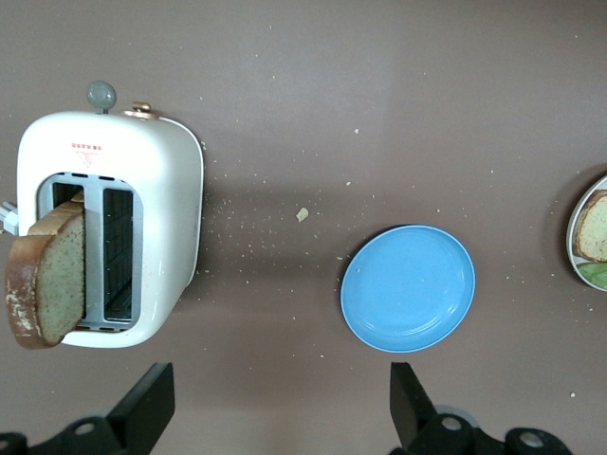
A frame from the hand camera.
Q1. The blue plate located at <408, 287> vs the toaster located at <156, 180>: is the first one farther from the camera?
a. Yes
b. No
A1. a. Yes

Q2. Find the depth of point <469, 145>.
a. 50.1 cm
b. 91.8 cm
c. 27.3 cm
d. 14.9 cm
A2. a. 50.1 cm

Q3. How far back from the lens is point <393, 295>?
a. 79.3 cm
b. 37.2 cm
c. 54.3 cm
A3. c. 54.3 cm

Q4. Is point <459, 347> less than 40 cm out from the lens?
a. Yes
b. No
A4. b. No

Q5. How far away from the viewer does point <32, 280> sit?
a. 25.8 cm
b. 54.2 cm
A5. a. 25.8 cm

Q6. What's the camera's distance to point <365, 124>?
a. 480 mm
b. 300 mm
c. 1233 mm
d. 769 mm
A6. a. 480 mm

